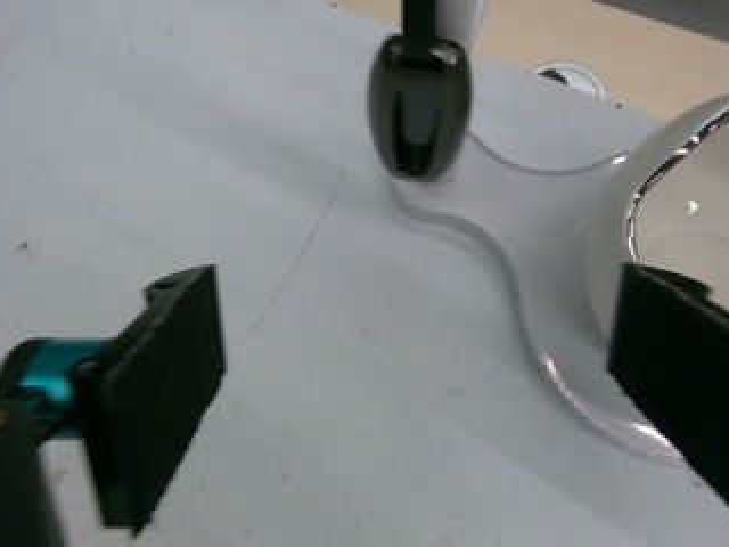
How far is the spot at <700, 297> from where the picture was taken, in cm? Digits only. 8.2
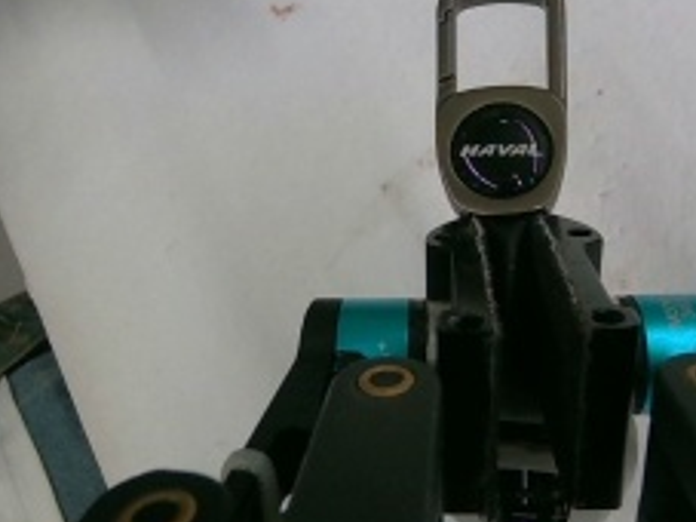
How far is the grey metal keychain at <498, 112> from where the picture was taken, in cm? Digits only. 10.3
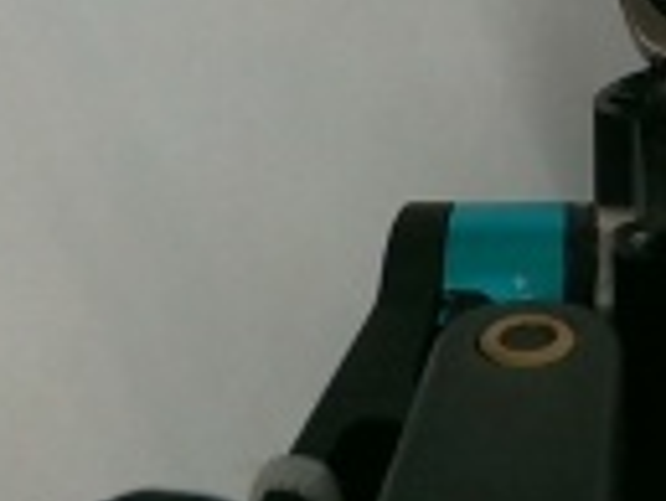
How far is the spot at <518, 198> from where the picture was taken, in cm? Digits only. 12.2
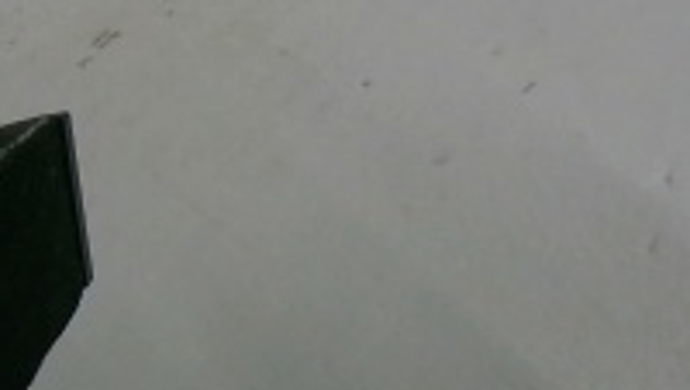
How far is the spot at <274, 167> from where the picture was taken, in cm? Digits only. 19.9
